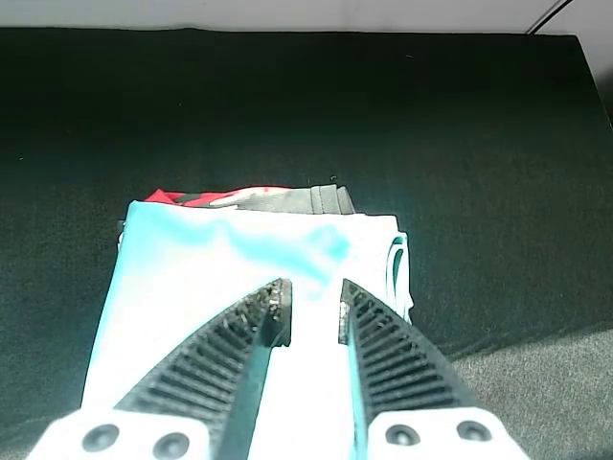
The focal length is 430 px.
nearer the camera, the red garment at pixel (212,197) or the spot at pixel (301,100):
The red garment at pixel (212,197)
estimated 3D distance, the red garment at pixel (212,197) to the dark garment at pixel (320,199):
80 mm
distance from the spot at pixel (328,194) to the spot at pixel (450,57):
227 mm
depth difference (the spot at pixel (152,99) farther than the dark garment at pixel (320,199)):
63 mm
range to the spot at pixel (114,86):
358 mm
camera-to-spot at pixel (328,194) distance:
300 mm
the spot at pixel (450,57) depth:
425 mm
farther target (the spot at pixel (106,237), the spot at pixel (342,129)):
The spot at pixel (342,129)
